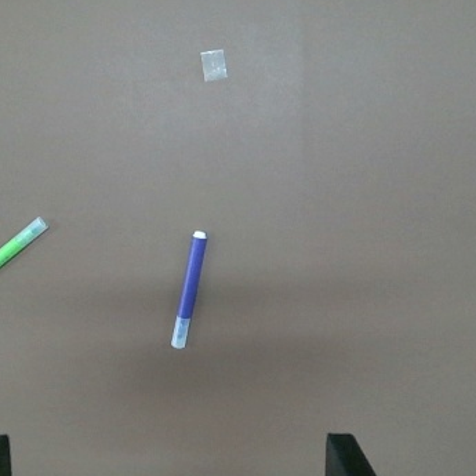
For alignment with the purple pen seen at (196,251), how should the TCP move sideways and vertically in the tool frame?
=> 0.3 cm right; 1.8 cm up.
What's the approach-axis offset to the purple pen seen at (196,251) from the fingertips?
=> 41.5 cm.
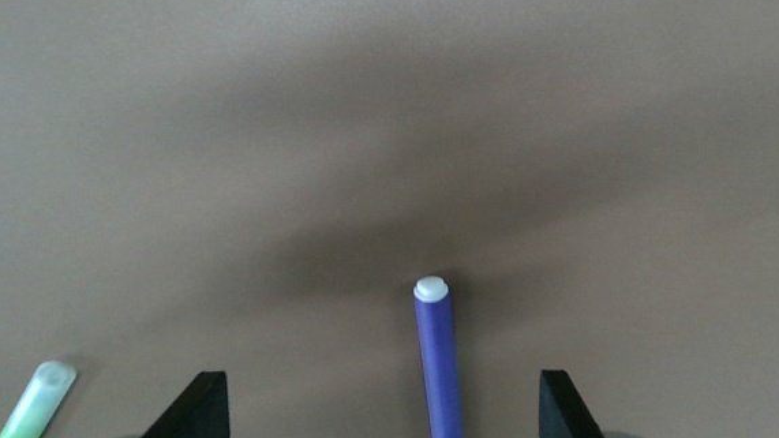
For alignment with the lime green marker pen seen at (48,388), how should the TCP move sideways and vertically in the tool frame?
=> 15.6 cm left; 3.6 cm down.
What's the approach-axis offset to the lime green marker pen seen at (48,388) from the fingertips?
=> 6.8 cm.
